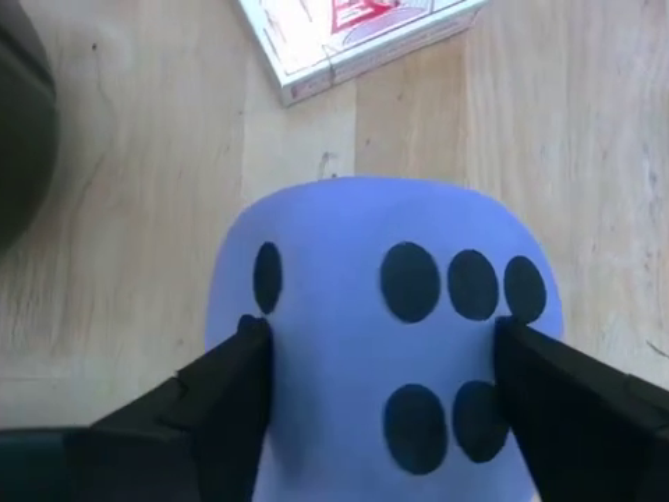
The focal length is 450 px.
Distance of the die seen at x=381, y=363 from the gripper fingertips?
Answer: roughly 0.023 meters
